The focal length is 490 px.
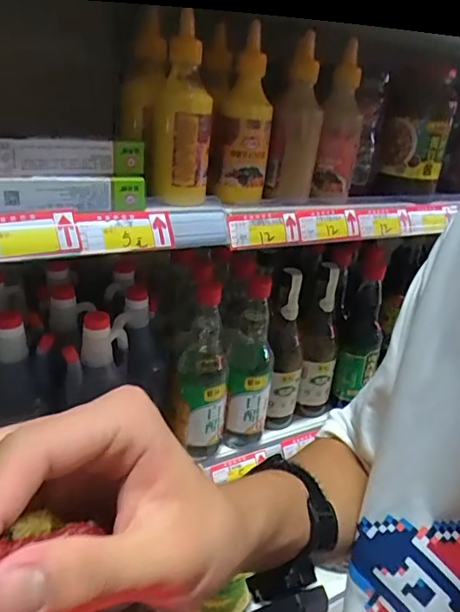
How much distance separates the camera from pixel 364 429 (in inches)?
15.01

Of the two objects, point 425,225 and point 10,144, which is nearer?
point 10,144

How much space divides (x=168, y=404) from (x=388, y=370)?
40.3cm

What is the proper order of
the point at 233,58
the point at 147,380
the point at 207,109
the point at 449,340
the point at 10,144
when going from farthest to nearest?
1. the point at 147,380
2. the point at 233,58
3. the point at 207,109
4. the point at 10,144
5. the point at 449,340

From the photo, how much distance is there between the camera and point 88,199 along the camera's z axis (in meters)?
0.440

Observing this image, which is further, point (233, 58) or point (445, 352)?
point (233, 58)

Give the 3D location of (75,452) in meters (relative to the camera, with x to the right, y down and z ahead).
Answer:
(-0.053, 0.050, 0.169)

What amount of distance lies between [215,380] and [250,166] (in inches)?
10.58

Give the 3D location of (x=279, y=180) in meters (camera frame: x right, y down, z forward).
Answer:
(0.058, -0.146, 0.569)

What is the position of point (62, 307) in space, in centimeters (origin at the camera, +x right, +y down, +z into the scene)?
(-21.0, 0.2, 61.3)

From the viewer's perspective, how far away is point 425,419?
1.067ft

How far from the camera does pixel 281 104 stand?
53.3cm

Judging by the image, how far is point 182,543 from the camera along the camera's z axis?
0.179 meters

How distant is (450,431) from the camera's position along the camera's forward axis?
31.0 cm

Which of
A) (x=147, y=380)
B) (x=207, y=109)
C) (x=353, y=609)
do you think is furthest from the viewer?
(x=147, y=380)

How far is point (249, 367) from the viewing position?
2.172 ft

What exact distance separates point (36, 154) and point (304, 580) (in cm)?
38.2

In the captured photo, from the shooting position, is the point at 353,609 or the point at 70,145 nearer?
the point at 353,609

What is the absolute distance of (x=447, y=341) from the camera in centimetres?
32.0

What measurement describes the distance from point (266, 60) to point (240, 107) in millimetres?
62

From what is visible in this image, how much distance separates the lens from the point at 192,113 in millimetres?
476

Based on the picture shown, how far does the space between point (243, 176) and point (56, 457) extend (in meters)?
0.420

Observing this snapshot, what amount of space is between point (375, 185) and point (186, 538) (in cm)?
57.0
